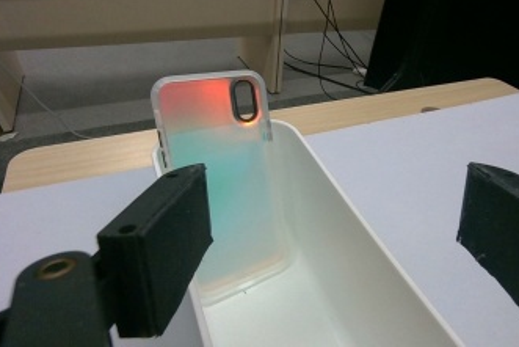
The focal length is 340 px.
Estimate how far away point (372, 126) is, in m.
0.45
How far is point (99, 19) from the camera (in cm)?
123.0
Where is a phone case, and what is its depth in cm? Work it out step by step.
Location: (212, 123)
Edge pixels: (206, 75), (236, 291)
Size in pixels = √((236 - 206)² + (291 - 75)²) = 218 px
Real size ≈ 14.9 cm
Distance from the camera = focal length · real size / size in pixels = 340 · 14.9 / 218 = 23.2 cm
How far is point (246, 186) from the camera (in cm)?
26.0
